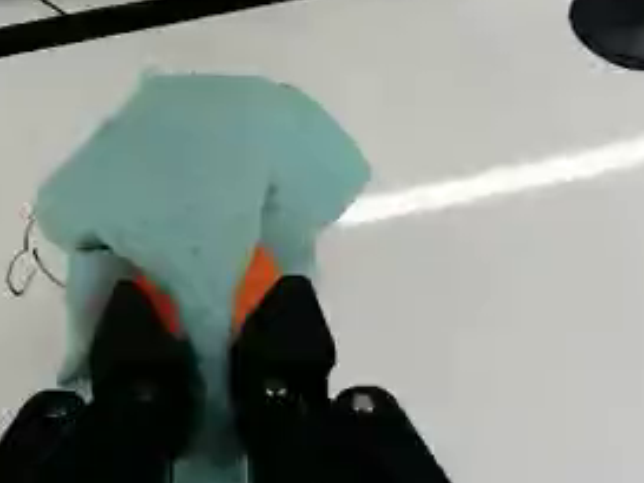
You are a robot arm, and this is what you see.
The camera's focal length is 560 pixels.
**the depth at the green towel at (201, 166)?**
roughly 14.2cm

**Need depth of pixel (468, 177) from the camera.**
roughly 42.1cm

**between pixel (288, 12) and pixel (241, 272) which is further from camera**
pixel (288, 12)

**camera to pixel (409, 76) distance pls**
roughly 44.6cm

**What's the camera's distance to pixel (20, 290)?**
roughly 32.7cm

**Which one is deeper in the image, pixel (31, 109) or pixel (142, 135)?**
pixel (31, 109)

